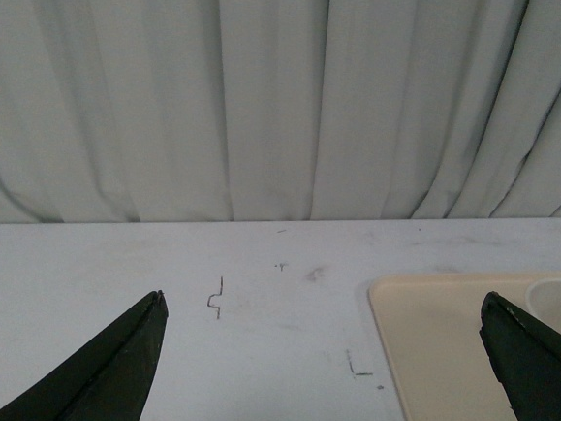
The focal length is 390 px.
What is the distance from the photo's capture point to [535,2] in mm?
433

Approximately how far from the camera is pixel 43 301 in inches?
17.99

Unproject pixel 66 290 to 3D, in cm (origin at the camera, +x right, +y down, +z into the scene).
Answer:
(-26.4, 9.9, 47.3)

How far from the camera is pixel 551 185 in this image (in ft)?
1.890

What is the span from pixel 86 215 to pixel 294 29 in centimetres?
40.9

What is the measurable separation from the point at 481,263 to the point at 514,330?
1.623 feet

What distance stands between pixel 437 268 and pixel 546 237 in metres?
0.207

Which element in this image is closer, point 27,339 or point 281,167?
point 27,339

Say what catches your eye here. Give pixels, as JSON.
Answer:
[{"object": "plate", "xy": [436, 354]}]

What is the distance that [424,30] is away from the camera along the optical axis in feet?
1.469

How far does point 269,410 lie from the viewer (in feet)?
1.120

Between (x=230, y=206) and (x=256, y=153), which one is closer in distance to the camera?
(x=256, y=153)

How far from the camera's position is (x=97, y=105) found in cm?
48.8

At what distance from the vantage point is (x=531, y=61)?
463 millimetres

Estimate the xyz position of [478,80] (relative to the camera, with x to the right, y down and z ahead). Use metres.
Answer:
(0.243, -0.161, 0.473)

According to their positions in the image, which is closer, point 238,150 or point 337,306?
point 337,306

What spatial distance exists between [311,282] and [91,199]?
1.132 ft

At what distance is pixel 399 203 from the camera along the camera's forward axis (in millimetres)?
596
